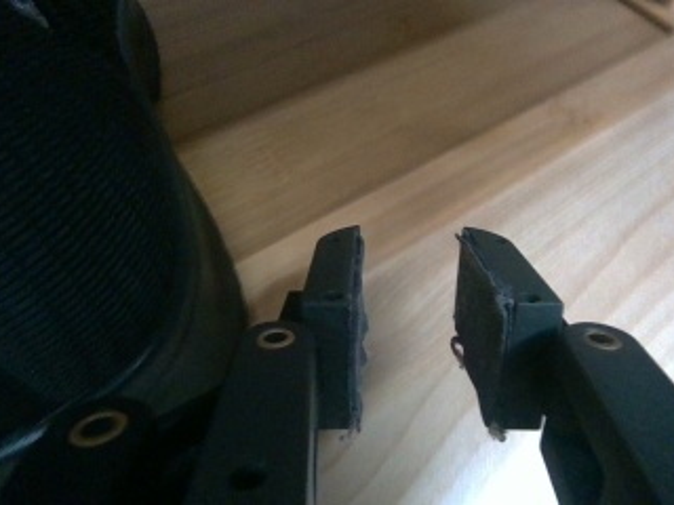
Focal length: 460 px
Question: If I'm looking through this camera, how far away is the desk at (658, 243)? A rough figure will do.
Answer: 16 centimetres

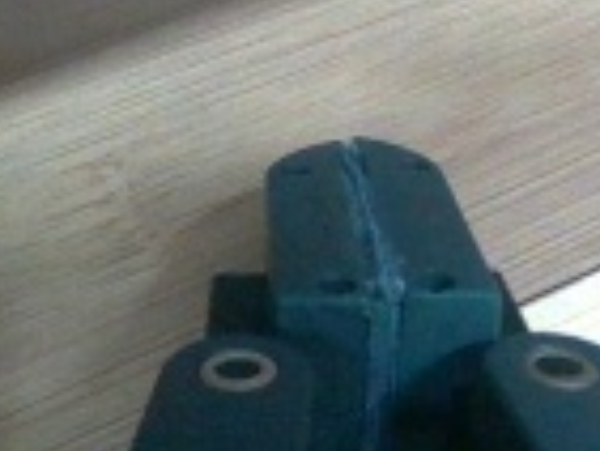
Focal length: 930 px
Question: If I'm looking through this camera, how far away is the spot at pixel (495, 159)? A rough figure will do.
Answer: 12 centimetres

